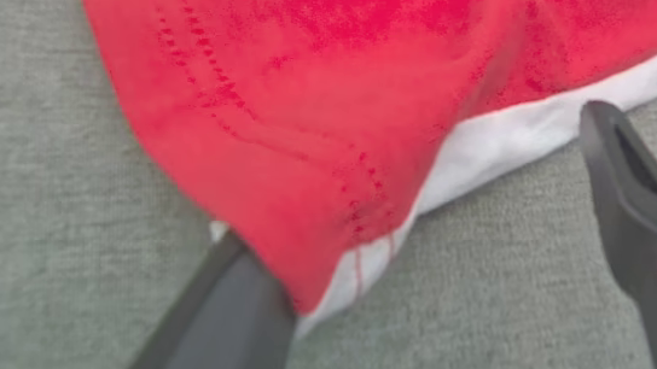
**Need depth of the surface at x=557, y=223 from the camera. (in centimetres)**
Roughly 12.5 cm

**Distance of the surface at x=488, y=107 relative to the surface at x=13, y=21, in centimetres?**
Roughly 9.7 cm

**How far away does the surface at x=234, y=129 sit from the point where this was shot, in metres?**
Roughly 0.118 m

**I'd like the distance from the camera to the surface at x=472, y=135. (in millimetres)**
Roughly 121 mm

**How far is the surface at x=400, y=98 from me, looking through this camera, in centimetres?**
Roughly 11.7 cm

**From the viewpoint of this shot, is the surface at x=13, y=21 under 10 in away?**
Yep

